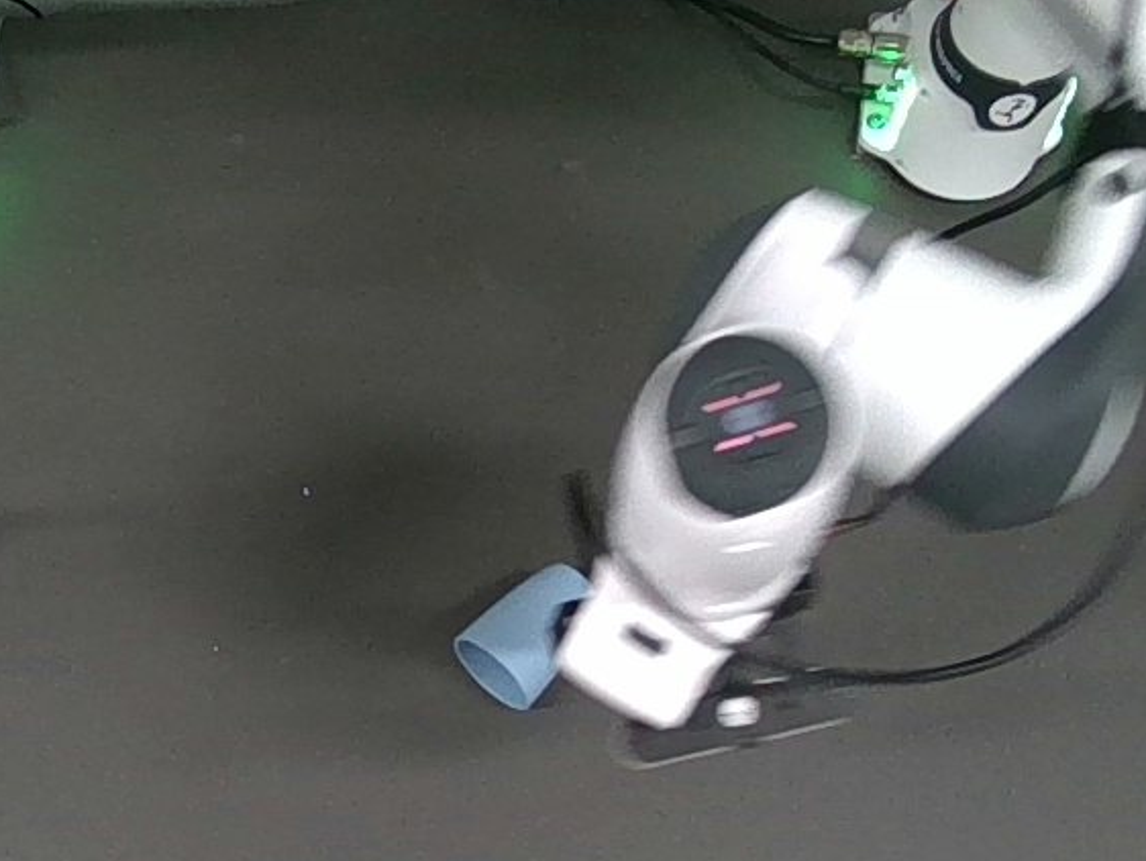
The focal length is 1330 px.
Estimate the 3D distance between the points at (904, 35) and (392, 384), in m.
0.565
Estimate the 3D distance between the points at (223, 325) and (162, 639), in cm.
30.6
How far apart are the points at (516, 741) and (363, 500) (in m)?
0.248
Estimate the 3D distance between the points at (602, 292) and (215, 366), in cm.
35.8
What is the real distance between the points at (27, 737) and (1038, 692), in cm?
81.4
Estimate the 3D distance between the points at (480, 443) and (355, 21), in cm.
47.6
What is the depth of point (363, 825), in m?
1.052
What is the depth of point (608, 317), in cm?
120.0
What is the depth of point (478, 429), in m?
1.169
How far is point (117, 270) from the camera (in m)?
1.240
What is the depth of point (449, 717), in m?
1.076
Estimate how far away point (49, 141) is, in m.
1.294
